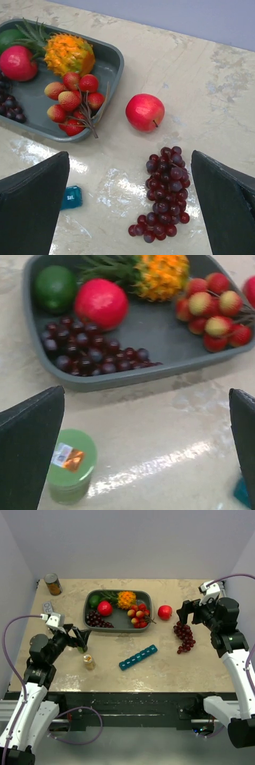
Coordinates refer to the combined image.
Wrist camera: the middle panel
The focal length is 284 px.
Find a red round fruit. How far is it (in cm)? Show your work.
Pixel: (100, 303)
Opposite edges: (78, 291), (125, 314)
Size in the image = sqrt((125 - 78)^2 + (314 - 291)^2) = 52 px
Actual size ≈ 7.5 cm
Depth = focal length * actual size / size in the image = 284 * 7.5 / 52 = 41.0 cm
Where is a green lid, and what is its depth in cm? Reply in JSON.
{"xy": [72, 464], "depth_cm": 23.9}
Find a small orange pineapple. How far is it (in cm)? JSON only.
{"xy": [156, 271], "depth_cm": 45.4}
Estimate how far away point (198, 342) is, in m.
0.497
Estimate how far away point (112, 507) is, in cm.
32.1
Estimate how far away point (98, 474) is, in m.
0.337
